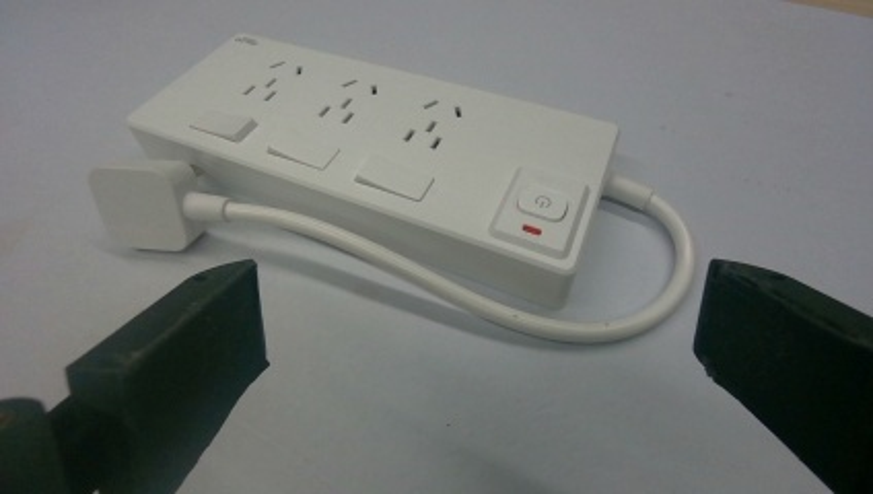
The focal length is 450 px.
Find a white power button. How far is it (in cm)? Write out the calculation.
Location: (544, 202)
Endpoints: (519, 194), (565, 210)
Span in the image = sqrt((565 - 519)^2 + (210 - 194)^2) = 49 px
Actual span ≈ 1.8 cm
Distance = focal length * actual span / span in the image = 450 * 1.8 / 49 = 16.5 cm
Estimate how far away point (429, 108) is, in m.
0.21
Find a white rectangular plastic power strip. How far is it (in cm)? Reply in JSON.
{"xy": [447, 169], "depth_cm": 18.4}
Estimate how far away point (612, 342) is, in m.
0.16
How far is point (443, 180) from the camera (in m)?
0.18
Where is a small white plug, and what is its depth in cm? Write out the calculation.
Location: (141, 188)
Endpoints: (146, 161), (146, 248)
Span in the image = 248 - 161 = 87 px
Actual span ≈ 3.6 cm
Distance = focal length * actual span / span in the image = 450 * 3.6 / 87 = 18.6 cm
